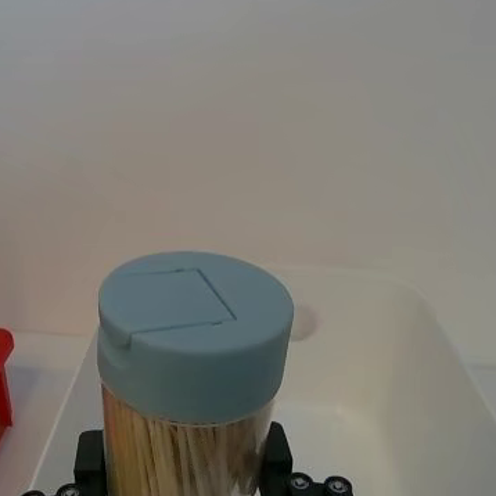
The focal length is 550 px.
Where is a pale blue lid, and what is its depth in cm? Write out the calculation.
Pixel: (193, 322)
Edges: (98, 332), (288, 342)
Size in pixels = √((288 − 98)² + (342 − 332)²) = 190 px
Physical size ≈ 4.2 cm
Depth = focal length × physical size ÷ size in pixels = 550 × 4.2 ÷ 190 = 12.2 cm
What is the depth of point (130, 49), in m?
0.368
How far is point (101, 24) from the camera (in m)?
0.362
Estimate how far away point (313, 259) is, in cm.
42.9
